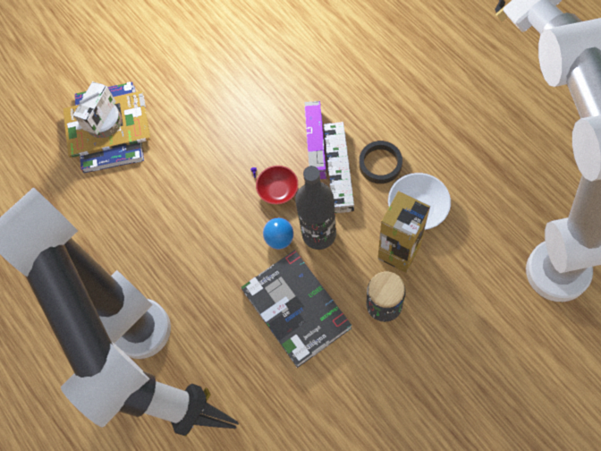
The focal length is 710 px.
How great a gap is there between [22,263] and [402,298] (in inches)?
27.13

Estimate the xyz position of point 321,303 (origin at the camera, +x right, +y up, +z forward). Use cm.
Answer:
(4.4, -16.2, 146.8)

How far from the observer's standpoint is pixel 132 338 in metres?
1.421

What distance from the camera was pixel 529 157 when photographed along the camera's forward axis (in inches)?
62.57

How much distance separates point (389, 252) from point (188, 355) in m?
0.468

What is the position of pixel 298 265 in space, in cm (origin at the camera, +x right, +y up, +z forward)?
(-0.5, -8.4, 150.3)

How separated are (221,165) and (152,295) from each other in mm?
338

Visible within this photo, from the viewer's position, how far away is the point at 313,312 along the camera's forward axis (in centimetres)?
146.3

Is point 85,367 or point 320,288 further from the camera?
point 320,288

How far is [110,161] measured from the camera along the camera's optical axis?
5.371 feet

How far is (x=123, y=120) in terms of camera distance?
166.3 cm

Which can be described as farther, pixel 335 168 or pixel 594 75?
pixel 335 168

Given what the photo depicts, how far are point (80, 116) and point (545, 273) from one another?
104.4 centimetres

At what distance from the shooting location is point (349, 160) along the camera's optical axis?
161.8cm

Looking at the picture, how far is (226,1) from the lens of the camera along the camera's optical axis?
181.1cm

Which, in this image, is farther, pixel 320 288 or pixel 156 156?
pixel 156 156

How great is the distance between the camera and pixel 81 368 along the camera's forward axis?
3.608 feet
